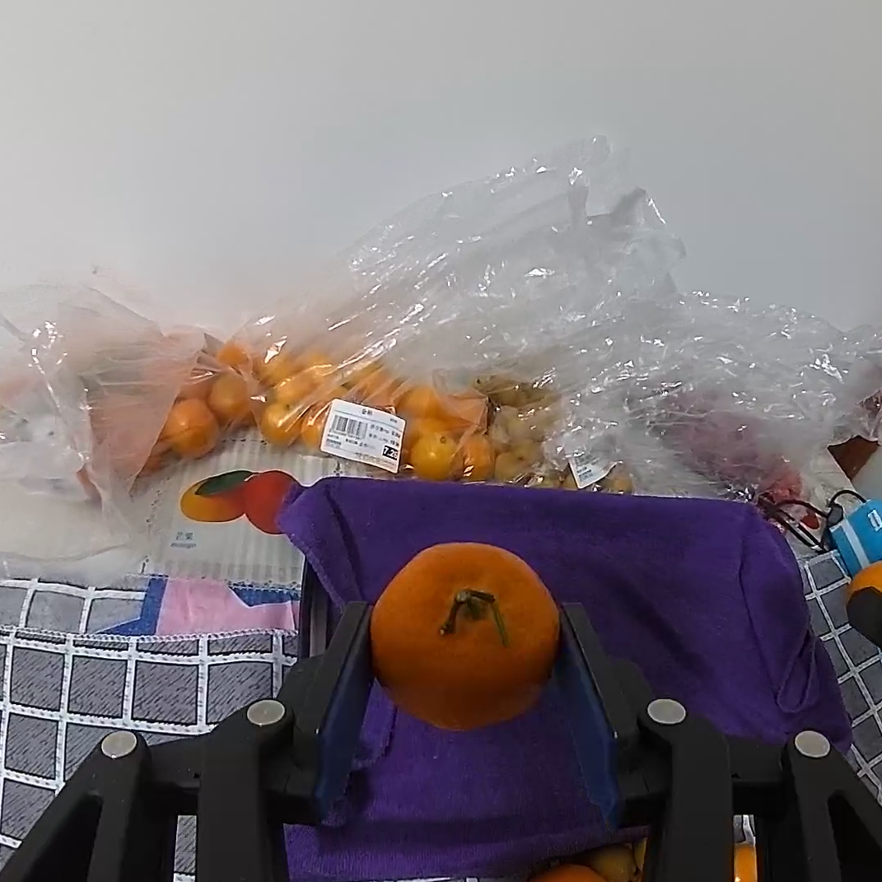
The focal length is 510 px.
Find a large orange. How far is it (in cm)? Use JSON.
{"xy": [465, 623], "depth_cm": 9.6}
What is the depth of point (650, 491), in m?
0.354
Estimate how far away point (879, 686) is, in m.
0.285
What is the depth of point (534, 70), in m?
0.250
